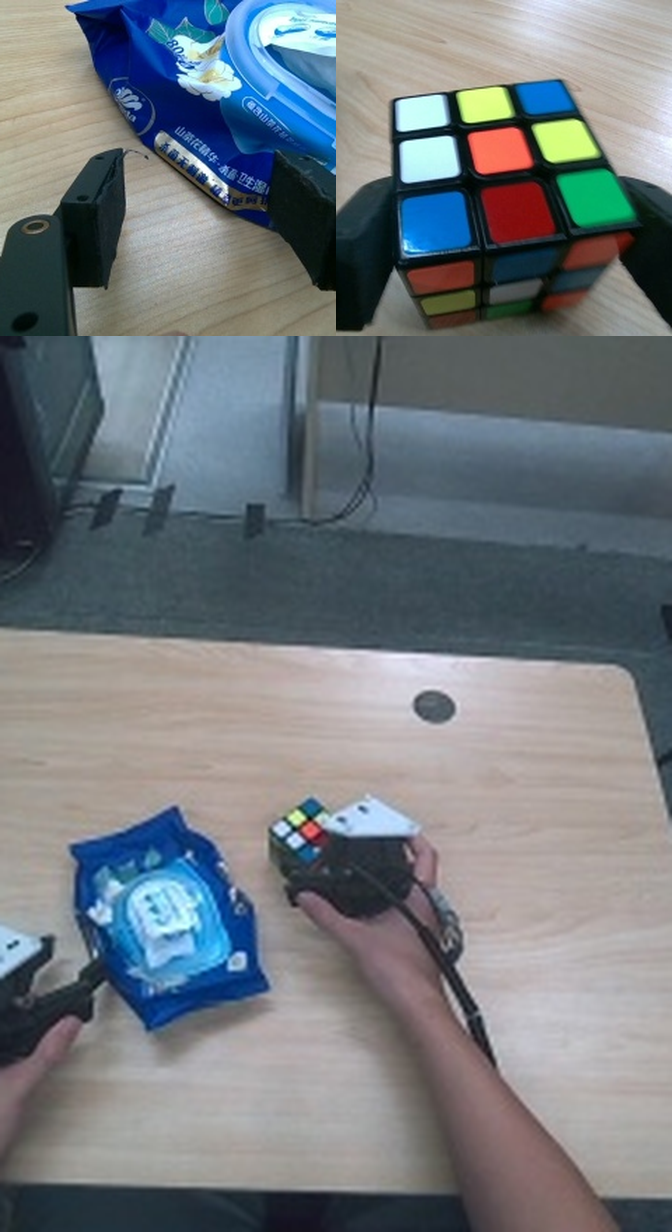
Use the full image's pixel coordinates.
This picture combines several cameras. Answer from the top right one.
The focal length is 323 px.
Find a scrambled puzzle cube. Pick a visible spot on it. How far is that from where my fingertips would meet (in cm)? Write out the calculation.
Where the fingertips would meet: pixel (505, 196), depth ~ 11.2 cm
Scrambled puzzle cube: pixel (501, 151), depth ~ 8.1 cm
Ahead = object depth - fingertip depth = 8.1 - 11.2 = -3.1 cm
Right of the fingertips ~ -0.4 cm
Down from the fingertips ~ -1.3 cm
Straight-line distance = sqrt(ahead**2 + right**2 + down**2) = sqrt((-3.1)**2 + (-0.4)**2 + (-1.3)**2) = 3.4 cm
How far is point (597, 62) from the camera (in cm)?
20.7
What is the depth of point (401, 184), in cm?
7.5
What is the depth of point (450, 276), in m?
0.069
